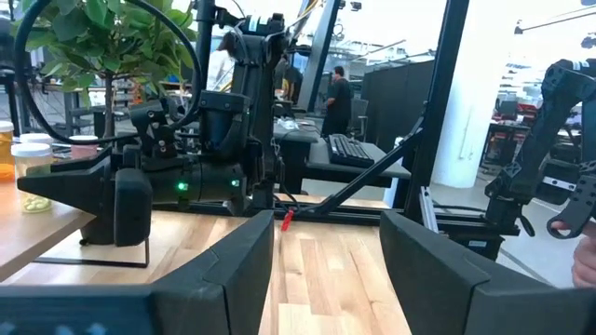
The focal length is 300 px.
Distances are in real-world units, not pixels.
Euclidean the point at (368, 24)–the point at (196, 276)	5024 millimetres.
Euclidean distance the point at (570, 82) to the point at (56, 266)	932 millimetres.
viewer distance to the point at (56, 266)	435 millimetres.
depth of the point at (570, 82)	567 millimetres.
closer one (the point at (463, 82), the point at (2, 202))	The point at (2, 202).
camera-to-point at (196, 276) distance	61 millimetres.
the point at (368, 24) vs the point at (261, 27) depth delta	3993 millimetres.
